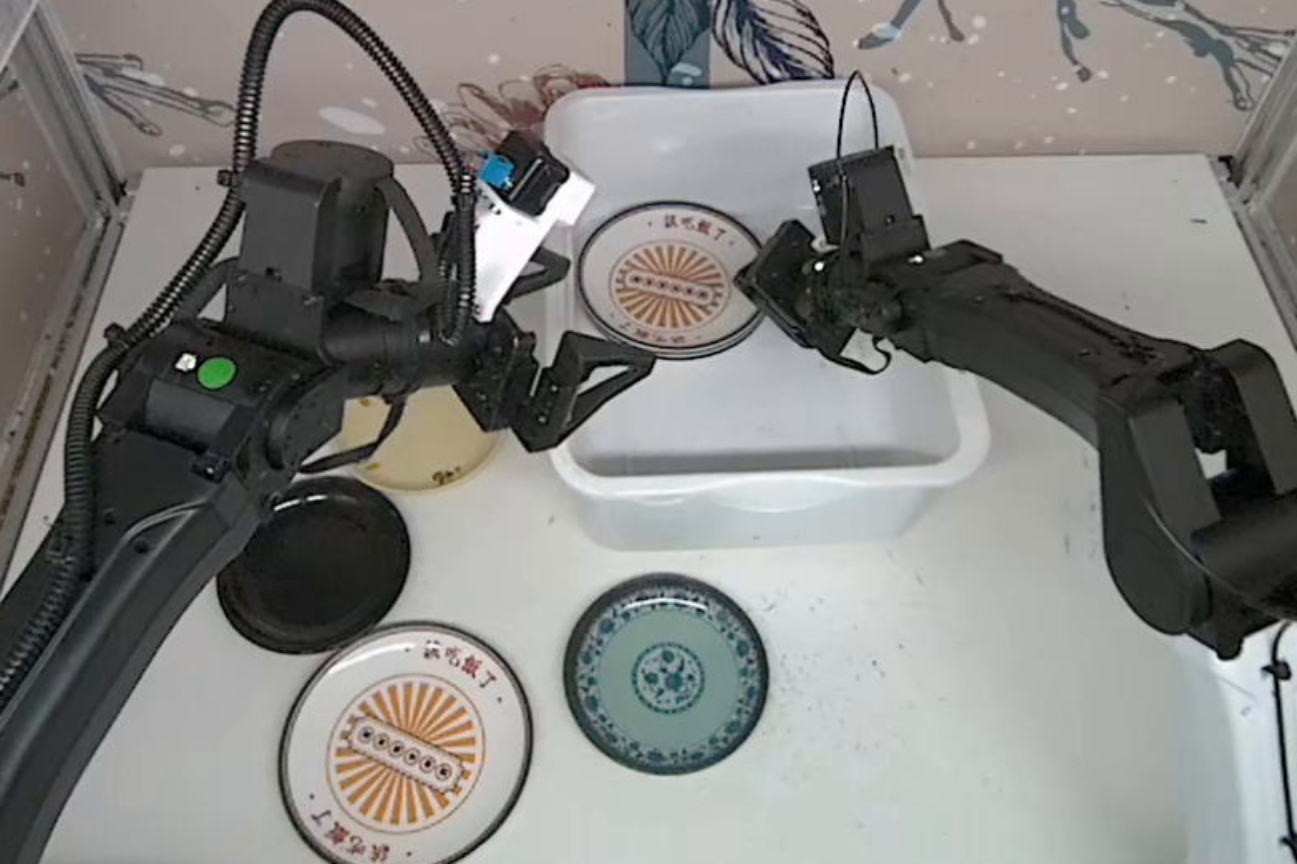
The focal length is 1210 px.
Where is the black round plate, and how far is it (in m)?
(327, 567), 0.937 m
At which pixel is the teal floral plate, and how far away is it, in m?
(667, 674), 0.900 m
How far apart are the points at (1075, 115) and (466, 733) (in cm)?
84.0
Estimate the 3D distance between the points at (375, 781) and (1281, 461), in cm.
61.8
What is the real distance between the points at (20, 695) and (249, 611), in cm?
50.9
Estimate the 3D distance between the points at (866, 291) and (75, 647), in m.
0.532
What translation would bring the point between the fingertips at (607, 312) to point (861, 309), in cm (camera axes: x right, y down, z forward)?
17.0, 0.1, 10.5
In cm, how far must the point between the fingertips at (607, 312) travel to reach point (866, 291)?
20.0
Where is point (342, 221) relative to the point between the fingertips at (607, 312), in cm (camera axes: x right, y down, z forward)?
-12.0, -4.6, -15.4
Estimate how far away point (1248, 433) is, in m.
0.592
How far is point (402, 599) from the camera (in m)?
0.933
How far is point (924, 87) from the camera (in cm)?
120.4
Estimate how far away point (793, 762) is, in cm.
85.8
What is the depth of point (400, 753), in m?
0.862
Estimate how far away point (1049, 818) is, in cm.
84.1
